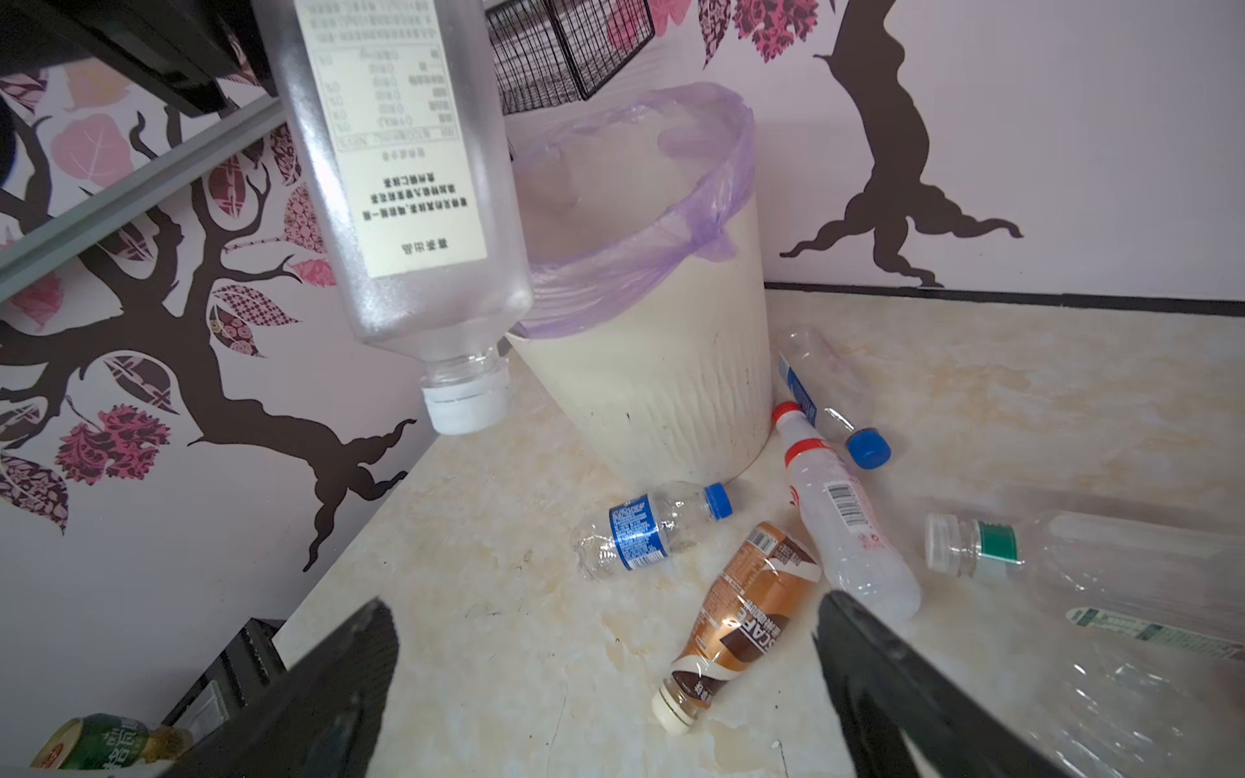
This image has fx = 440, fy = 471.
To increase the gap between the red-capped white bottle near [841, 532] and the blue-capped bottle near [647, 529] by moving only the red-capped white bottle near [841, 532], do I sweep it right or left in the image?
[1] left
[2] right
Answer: [2] right
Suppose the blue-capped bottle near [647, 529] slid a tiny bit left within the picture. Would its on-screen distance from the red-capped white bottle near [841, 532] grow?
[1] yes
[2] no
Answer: [1] yes
